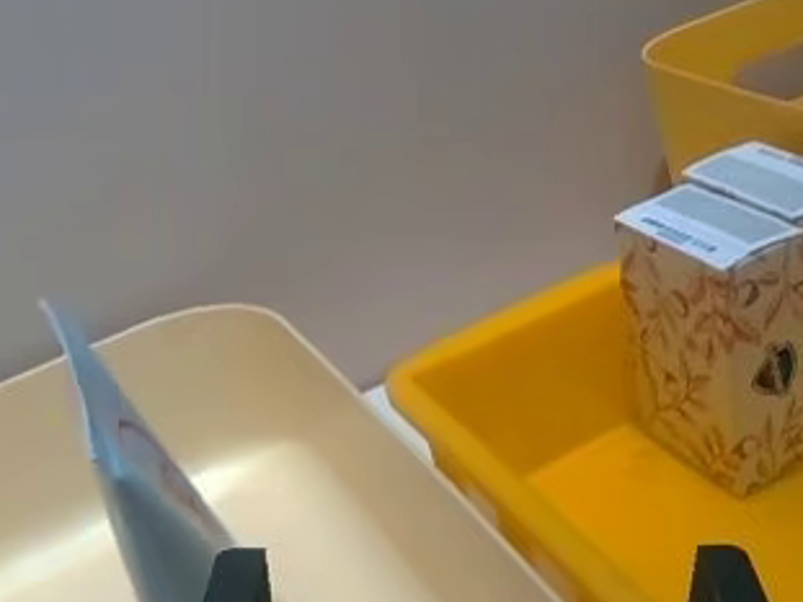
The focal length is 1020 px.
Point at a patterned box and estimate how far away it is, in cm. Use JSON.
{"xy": [711, 267], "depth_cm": 32.7}
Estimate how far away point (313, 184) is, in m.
0.457
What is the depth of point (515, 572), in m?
0.274
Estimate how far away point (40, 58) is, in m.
0.386
